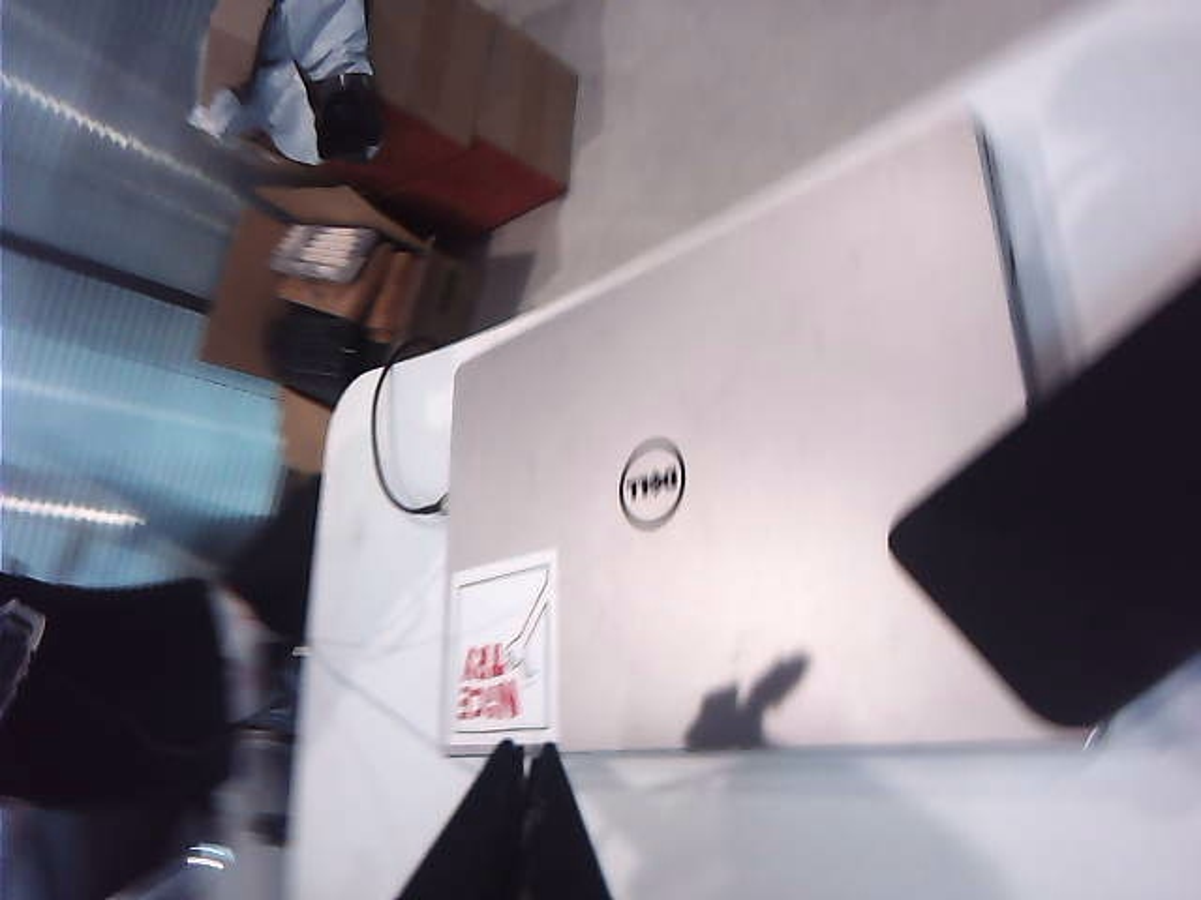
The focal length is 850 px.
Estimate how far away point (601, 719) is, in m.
0.374
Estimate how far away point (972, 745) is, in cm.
26.1
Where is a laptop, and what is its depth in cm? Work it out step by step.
Position in the image: (689, 458)
Edges: (686, 243), (764, 745)
Span in the image = sqrt((764 - 686)^2 + (745 - 243)^2) = 508 px
Actual span ≈ 22.5 cm
Distance = focal length * actual span / span in the image = 850 * 22.5 / 508 = 37.6 cm
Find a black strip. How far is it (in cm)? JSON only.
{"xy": [23, 244], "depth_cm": 188.6}
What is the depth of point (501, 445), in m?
0.473
